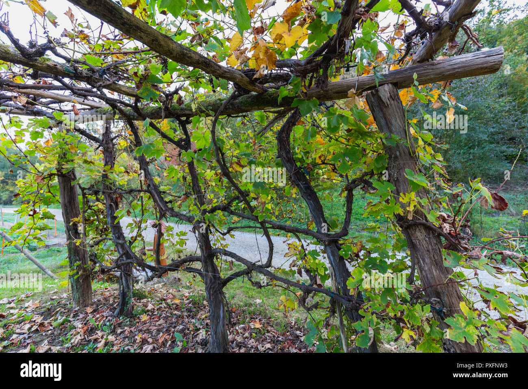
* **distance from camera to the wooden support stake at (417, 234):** 1.673 m
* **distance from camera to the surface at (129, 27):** 1.118 m
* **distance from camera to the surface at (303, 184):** 2.202 m
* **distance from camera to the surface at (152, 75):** 1.846 m
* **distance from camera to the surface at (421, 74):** 1.614 m
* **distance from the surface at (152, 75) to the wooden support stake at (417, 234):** 1.960 m
